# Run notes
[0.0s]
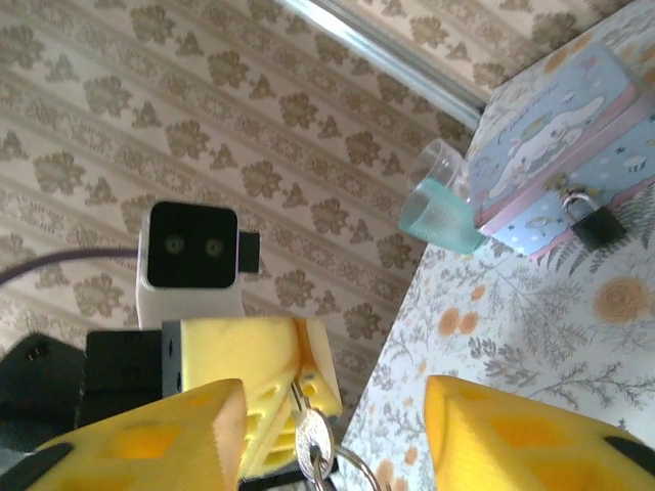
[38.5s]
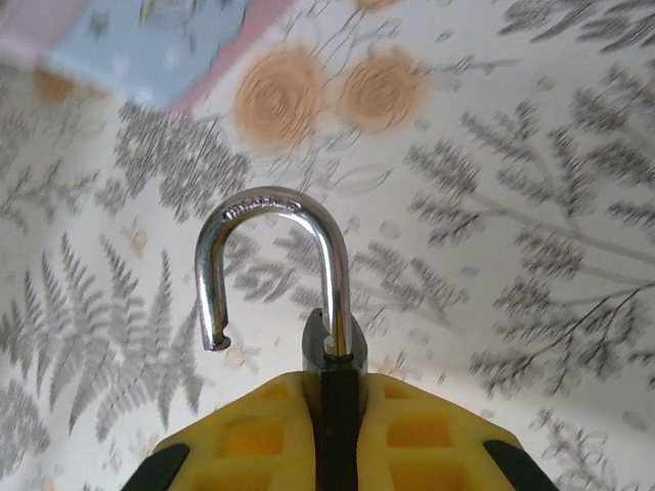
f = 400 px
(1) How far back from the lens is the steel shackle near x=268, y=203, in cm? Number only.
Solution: 7.9
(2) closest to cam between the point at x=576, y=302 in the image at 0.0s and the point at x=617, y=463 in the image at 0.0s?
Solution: point at x=617, y=463 in the image at 0.0s
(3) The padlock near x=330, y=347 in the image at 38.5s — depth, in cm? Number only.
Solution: 8.4
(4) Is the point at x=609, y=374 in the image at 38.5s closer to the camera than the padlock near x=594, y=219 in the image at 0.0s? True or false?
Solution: True
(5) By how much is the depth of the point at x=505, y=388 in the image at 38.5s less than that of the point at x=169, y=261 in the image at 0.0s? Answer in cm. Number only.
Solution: 5.8
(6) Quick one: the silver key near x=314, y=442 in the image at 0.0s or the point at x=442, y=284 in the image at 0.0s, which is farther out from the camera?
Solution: point at x=442, y=284 in the image at 0.0s
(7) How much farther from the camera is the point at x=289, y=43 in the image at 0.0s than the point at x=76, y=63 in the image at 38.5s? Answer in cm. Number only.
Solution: 50.1
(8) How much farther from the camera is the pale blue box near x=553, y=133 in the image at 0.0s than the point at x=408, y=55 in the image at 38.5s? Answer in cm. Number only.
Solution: 22.8
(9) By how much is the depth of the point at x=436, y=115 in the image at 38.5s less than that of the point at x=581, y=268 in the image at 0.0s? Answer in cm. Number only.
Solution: 22.7
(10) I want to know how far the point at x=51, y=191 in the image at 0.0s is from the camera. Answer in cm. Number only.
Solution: 59.8
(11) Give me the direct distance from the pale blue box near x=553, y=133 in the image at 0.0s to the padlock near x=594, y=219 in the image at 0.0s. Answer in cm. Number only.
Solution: 8.7
